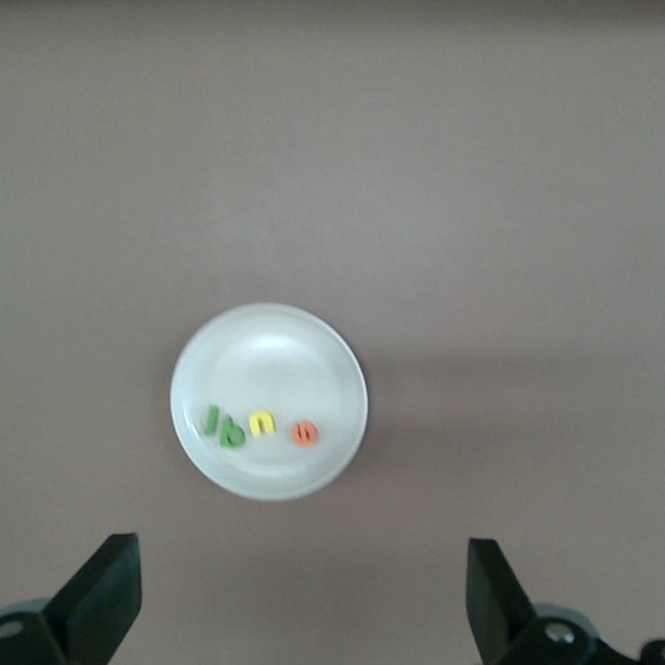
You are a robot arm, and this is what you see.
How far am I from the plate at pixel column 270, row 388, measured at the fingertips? The plate at pixel column 270, row 388 is 42.1 centimetres away.
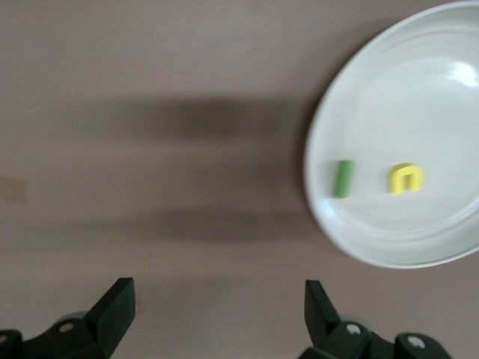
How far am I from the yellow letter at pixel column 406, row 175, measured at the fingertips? The yellow letter at pixel column 406, row 175 is 17.4 centimetres away.
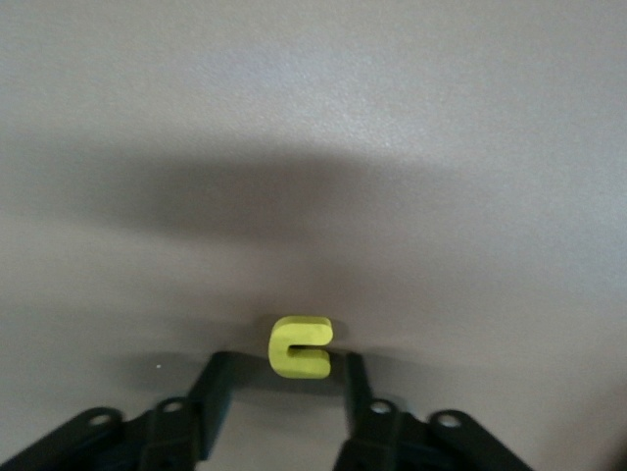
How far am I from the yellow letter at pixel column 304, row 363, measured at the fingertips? The yellow letter at pixel column 304, row 363 is 2.1 centimetres away.
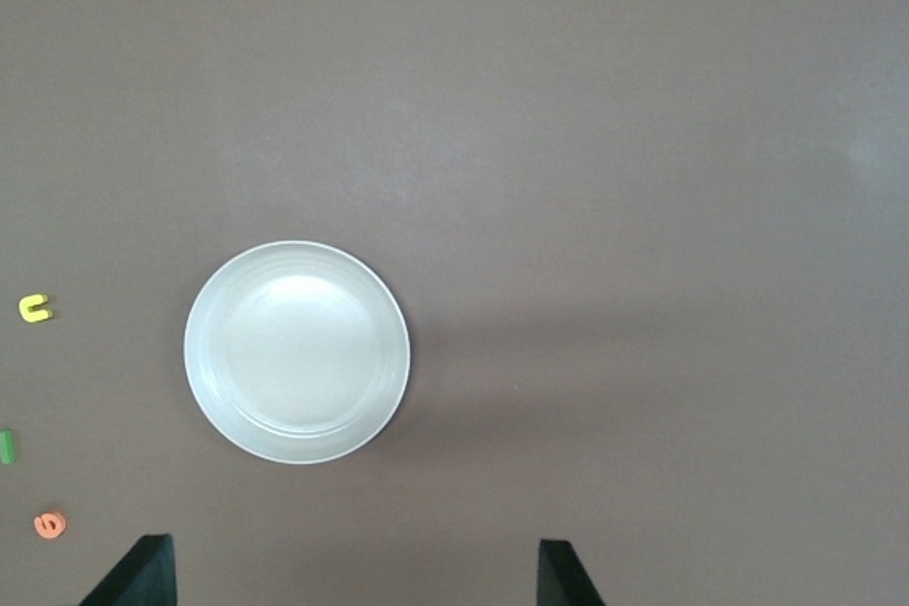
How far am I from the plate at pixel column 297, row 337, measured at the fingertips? The plate at pixel column 297, row 337 is 40.7 centimetres away.
